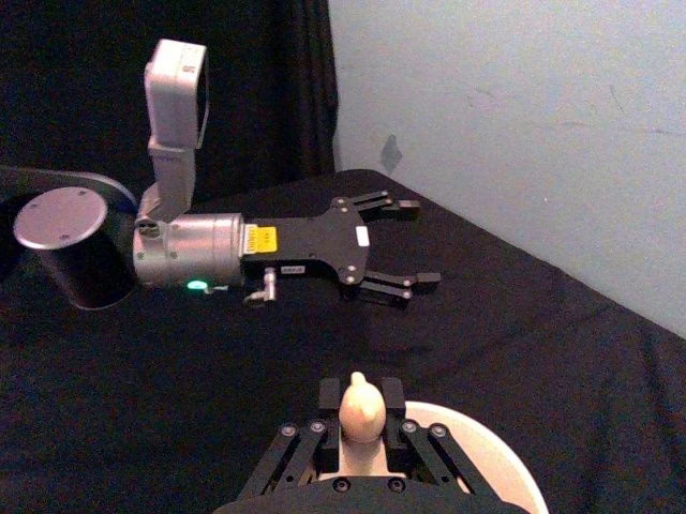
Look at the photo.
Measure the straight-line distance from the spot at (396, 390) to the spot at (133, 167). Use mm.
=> about 835 mm
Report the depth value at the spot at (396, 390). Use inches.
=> about 5.8 in
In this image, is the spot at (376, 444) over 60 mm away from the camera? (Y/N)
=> Y
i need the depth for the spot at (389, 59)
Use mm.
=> about 694 mm
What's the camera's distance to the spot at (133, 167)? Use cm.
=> about 82.9 cm
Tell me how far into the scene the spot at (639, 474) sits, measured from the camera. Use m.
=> about 0.290 m
